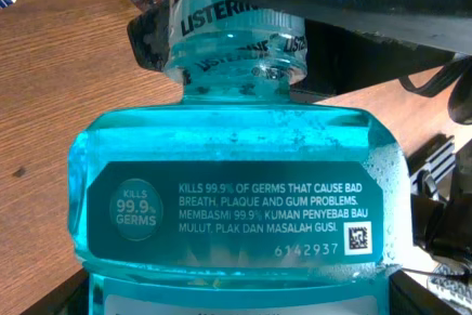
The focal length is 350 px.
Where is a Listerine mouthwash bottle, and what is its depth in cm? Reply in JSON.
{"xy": [241, 222], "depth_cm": 6.5}
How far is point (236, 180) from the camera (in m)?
0.07
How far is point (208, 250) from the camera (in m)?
0.07
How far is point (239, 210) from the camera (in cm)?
6.5
